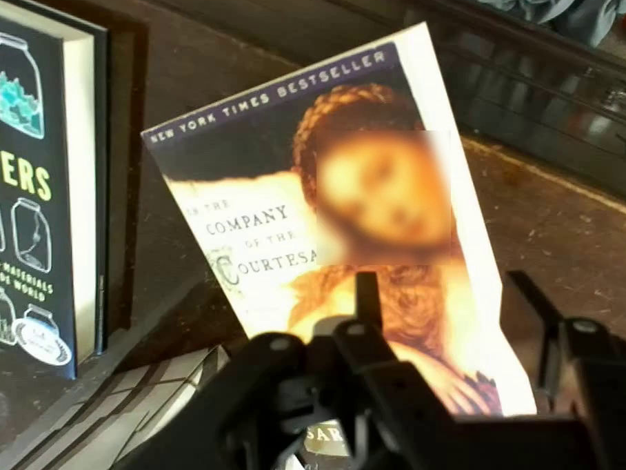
(1) Checking: how far is the paperback @ column 251, row 218 from point column 44, row 203?
Solution: The straight-line distance between the paperback @ column 251, row 218 and point column 44, row 203 is 4.7in.
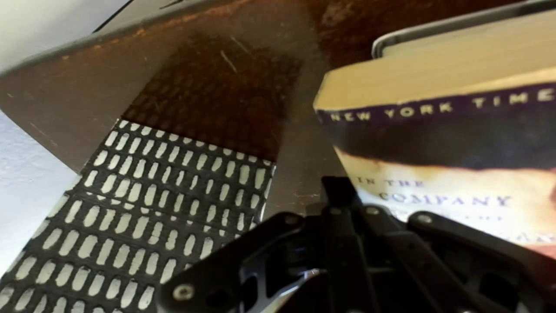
(2) Checking: how far is the dotted box @ column 151, row 204 from the top book @ column 455, row 139?
Solution: The straight-line distance between the dotted box @ column 151, row 204 and the top book @ column 455, row 139 is 6.3in.
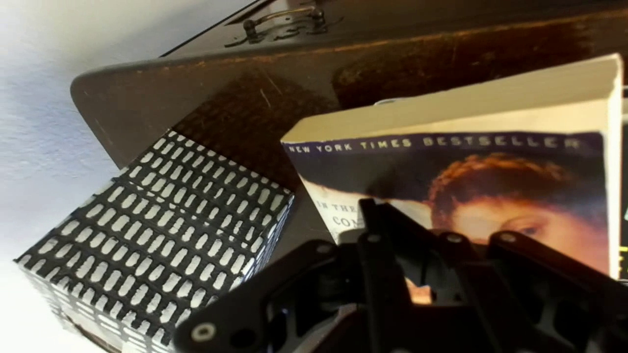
(3) Checking: how far is the black-and-white patterned tissue box @ column 162, row 235 from point column 172, row 304?
Solution: The straight-line distance between the black-and-white patterned tissue box @ column 162, row 235 and point column 172, row 304 is 1.8in.
